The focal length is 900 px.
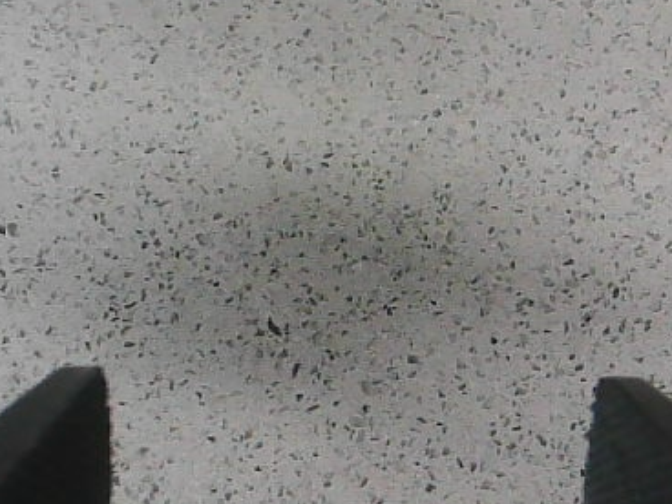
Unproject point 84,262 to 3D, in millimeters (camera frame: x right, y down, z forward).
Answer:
(-73, 3, 263)

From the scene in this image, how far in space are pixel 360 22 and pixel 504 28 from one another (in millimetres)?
46

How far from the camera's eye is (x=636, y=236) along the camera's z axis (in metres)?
0.261

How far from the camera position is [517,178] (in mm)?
267

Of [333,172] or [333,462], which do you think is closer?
[333,462]

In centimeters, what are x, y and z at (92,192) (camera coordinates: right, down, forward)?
(-7.3, -1.8, 26.9)

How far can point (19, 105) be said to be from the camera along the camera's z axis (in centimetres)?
27.8

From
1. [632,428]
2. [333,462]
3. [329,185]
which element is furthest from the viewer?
[329,185]

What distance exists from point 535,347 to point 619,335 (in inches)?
0.95

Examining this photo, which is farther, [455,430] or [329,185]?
[329,185]

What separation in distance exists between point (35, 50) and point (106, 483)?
0.658ft

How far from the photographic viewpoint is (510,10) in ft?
0.930

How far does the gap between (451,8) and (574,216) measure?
7.8 cm

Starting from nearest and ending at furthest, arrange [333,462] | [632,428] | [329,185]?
1. [632,428]
2. [333,462]
3. [329,185]

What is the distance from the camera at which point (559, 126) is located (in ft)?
0.890

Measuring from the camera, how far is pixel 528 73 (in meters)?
0.277

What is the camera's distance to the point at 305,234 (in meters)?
0.264

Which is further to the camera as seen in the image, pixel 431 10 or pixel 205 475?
pixel 431 10

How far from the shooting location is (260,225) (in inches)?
10.43

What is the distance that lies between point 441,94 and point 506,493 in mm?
119

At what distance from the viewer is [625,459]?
0.105m

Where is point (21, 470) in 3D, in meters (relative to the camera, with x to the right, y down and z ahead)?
(-0.031, 0.021, 0.089)
